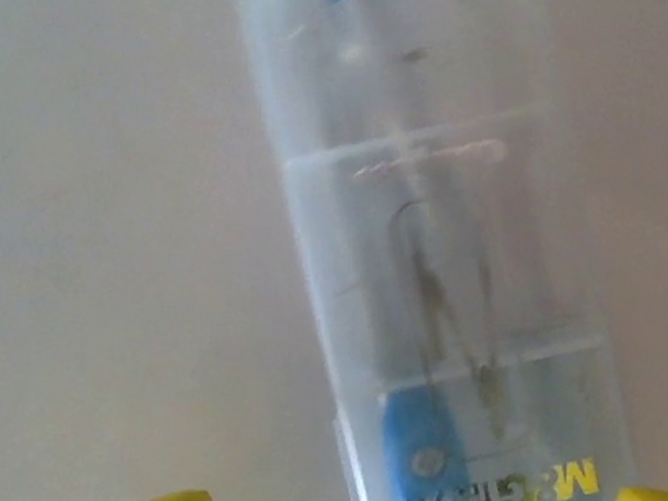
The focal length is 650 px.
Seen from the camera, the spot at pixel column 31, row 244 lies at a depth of 0.113 m.
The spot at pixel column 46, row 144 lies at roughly 0.112 m from the camera.
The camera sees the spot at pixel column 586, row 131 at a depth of 0.103 m.
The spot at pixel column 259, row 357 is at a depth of 0.110 m.
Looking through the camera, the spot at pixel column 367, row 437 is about 0.100 m away.
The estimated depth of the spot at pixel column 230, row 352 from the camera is 0.111 m.
